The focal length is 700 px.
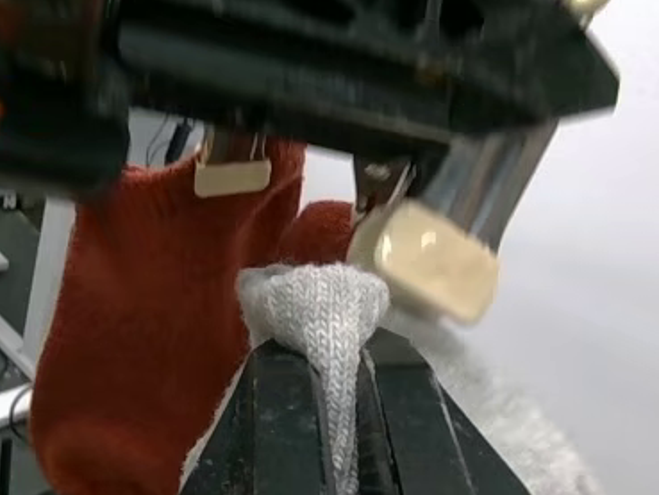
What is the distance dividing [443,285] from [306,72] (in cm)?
3.7

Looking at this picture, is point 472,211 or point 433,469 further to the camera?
point 472,211

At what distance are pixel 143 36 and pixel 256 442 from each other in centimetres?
5.2

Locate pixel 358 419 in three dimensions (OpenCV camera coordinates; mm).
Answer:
(3, 19, 78)

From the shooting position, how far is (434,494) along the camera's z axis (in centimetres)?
6.4

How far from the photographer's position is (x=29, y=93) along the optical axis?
88 mm

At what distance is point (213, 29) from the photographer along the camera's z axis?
0.285ft

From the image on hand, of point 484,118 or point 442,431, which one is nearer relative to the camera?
point 442,431

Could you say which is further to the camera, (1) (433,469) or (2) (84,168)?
(2) (84,168)

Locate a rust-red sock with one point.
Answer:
[161, 320]

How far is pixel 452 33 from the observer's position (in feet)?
0.32

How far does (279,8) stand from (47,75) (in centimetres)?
3.1

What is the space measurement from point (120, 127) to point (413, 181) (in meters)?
0.04

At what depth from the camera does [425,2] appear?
0.310 ft

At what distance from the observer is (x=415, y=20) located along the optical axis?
0.10 meters

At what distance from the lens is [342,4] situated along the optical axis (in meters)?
0.09

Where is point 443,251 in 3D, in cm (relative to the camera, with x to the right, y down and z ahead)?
(1.7, 0.1, 10.6)

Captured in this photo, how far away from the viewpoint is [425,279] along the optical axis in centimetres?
10.3
